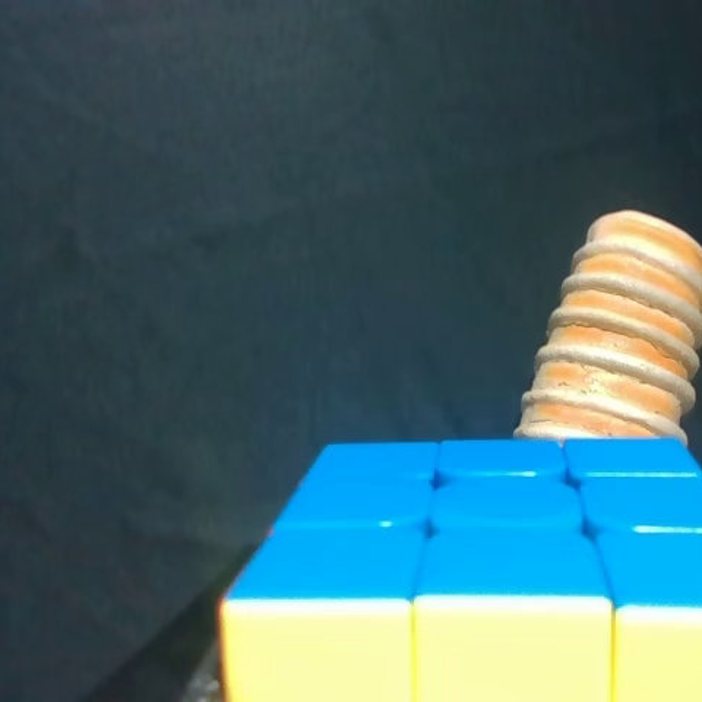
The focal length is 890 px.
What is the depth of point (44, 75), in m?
0.366
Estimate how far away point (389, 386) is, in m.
0.357
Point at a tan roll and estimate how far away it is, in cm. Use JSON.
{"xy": [625, 337], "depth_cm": 34.3}
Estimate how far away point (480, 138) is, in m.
0.402
